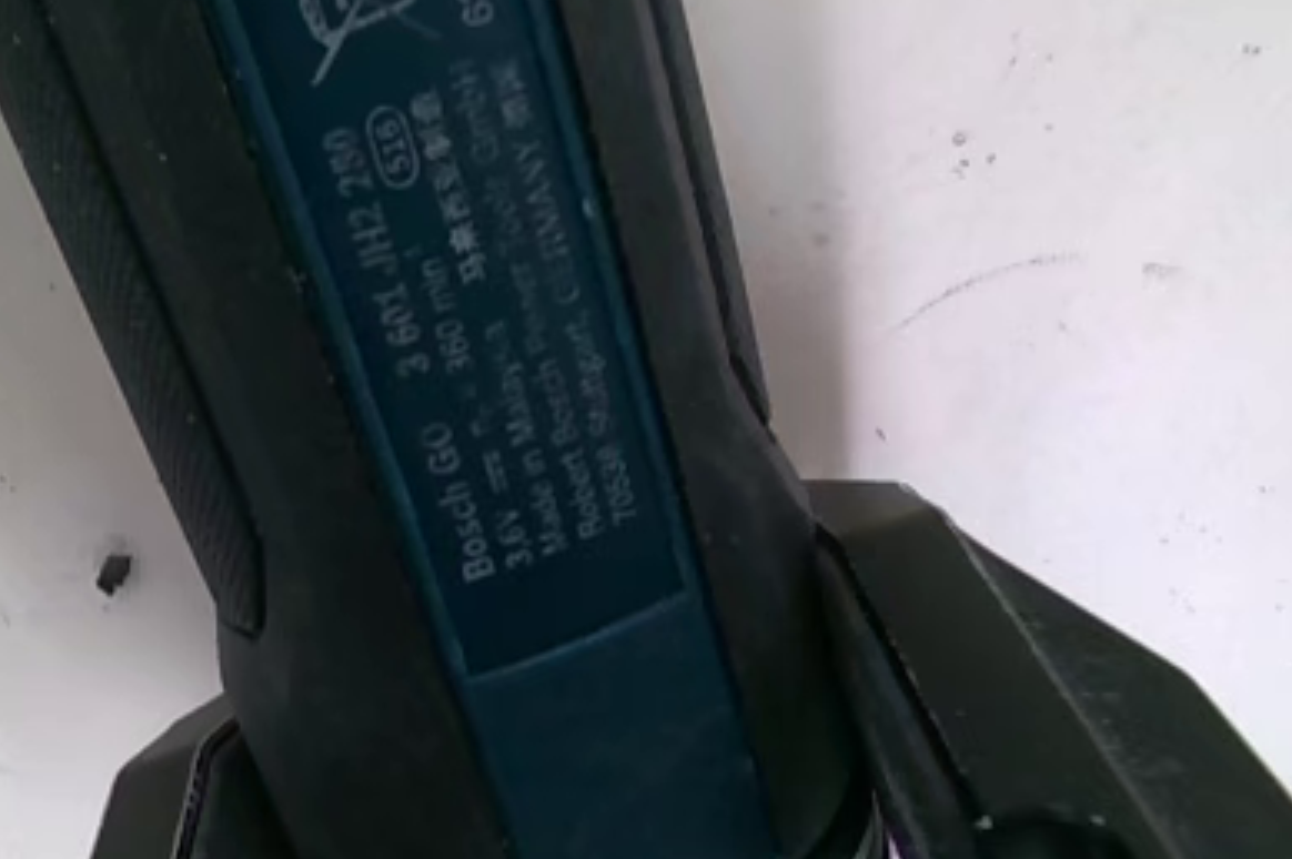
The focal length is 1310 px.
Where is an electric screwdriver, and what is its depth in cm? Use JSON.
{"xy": [327, 34], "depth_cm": 5.9}
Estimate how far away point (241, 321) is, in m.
0.063
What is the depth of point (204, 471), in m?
0.068
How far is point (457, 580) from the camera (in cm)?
6.7
